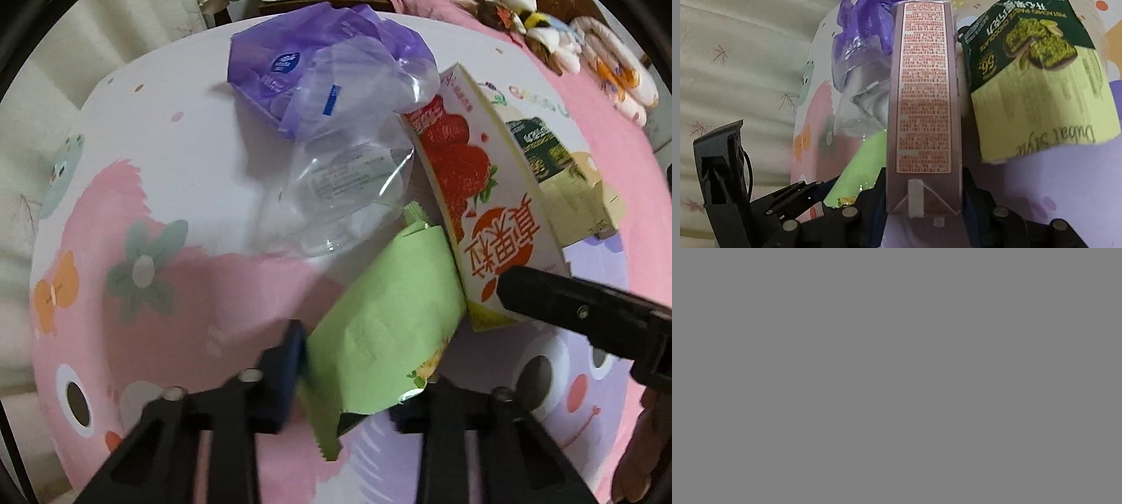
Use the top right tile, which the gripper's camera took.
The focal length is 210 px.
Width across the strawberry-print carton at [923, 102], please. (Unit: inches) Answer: About 1.5 in, judging by the image.
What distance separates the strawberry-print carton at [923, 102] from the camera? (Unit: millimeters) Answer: 108 mm from the camera.
